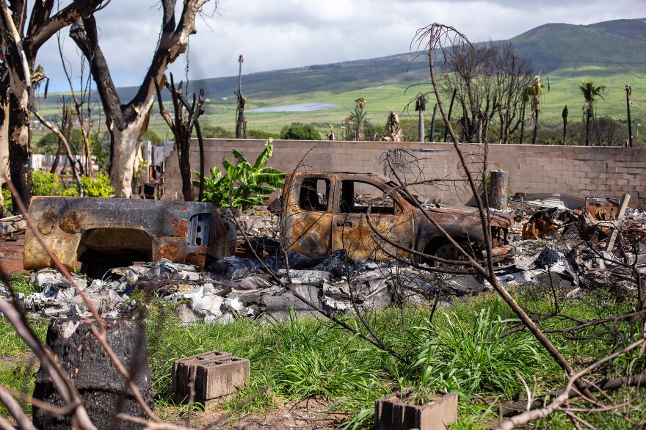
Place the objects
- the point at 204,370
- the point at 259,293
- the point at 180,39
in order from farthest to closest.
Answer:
the point at 180,39 → the point at 259,293 → the point at 204,370

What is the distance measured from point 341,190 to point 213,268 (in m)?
2.11

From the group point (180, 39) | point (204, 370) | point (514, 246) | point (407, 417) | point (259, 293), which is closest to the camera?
point (407, 417)

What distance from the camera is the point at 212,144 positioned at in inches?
847

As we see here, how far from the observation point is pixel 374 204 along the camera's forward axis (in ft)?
32.9

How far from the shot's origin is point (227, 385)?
4723 mm

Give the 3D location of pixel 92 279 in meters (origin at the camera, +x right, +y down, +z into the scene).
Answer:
(-3.10, 0.87, 8.75)

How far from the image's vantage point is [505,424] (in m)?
1.79

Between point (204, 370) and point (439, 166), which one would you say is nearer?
point (204, 370)

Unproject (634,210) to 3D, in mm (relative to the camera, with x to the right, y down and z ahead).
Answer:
(9269, -142, 19406)

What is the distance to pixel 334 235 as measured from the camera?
9078 millimetres

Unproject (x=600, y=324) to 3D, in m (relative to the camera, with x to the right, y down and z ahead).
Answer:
(2.28, 0.90, 5.34)

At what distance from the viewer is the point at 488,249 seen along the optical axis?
4016 mm

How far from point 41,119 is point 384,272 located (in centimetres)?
1043

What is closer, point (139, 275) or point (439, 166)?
point (139, 275)

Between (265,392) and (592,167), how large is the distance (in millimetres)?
18448

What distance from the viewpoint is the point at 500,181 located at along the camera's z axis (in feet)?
62.6

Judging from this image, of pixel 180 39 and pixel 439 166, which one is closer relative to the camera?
pixel 180 39

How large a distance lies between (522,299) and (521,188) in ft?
46.8

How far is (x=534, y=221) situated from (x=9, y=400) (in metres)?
14.4

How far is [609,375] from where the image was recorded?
4746 mm

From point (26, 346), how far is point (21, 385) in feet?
4.29

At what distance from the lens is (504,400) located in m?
4.67
